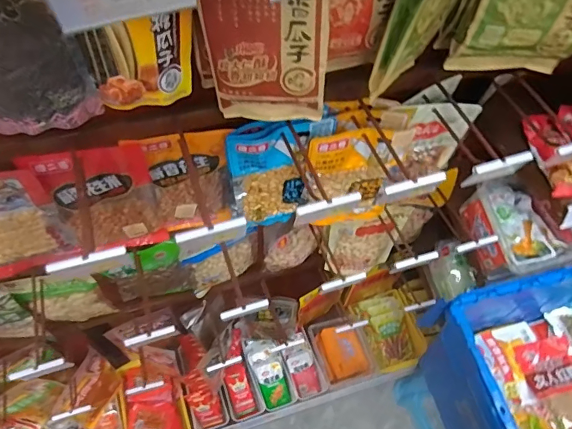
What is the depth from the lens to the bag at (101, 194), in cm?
66.4
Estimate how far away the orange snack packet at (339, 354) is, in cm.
125.2
